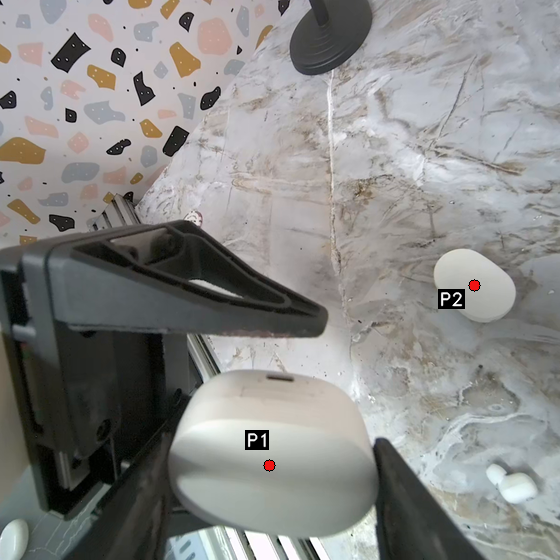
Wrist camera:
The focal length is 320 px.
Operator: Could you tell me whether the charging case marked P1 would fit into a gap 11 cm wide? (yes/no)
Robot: yes
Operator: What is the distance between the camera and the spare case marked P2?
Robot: 24.3 cm
